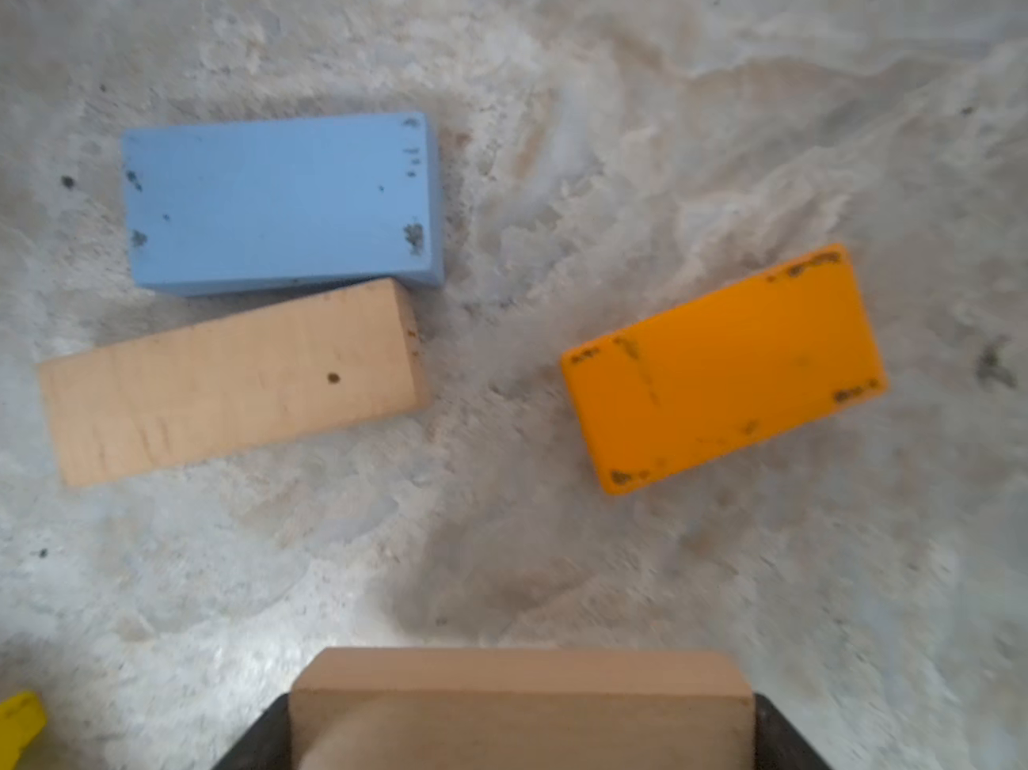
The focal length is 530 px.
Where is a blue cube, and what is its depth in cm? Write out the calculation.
Location: (298, 202)
Opposite edges: (126, 217), (441, 197)
Apparent size = sqrt((441 - 126)^2 + (217 - 197)^2) = 316 px
Real size ≈ 6.2 cm
Depth = focal length * real size / apparent size = 530 * 6.2 / 316 = 10.4 cm
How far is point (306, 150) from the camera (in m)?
0.103
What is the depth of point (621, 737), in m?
0.084
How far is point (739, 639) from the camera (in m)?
0.120
